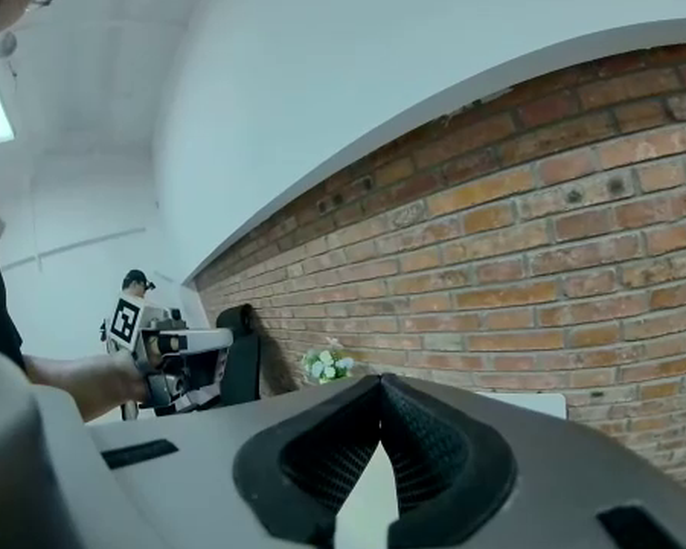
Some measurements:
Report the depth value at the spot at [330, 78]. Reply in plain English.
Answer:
The spot at [330, 78] sits about 417mm away.
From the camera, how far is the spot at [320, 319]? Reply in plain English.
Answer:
Approximately 923mm.
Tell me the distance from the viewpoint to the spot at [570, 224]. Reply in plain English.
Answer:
About 306mm.
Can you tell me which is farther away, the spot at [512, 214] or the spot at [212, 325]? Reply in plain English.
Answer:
That's the spot at [212, 325].
